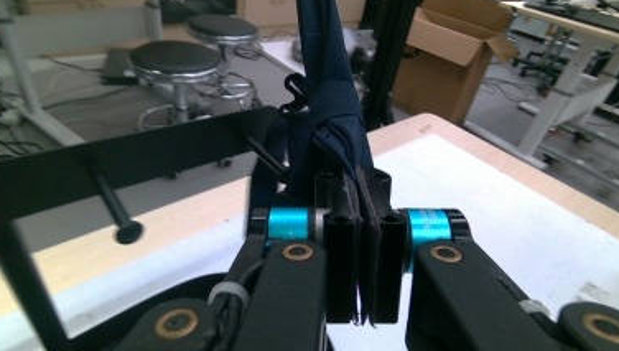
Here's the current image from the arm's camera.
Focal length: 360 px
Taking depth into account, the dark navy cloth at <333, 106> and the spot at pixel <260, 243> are 5.2 centimetres apart.
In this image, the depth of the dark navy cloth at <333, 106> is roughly 11.4 centimetres.
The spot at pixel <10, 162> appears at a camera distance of 12.1 centimetres.
